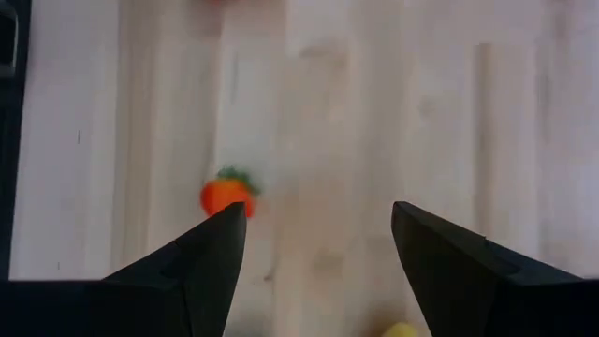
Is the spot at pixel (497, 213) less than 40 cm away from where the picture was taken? Yes
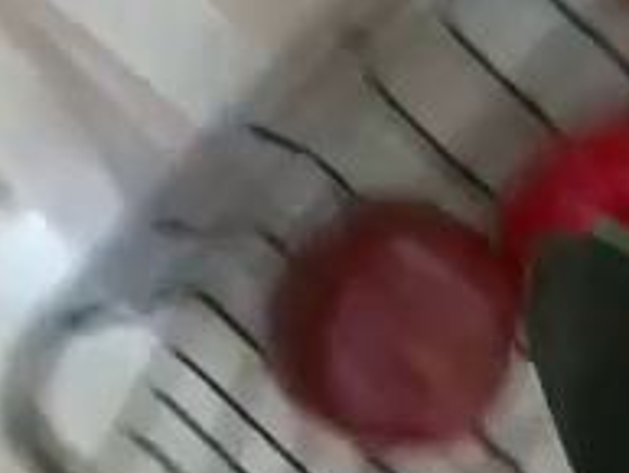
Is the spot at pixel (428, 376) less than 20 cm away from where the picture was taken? No
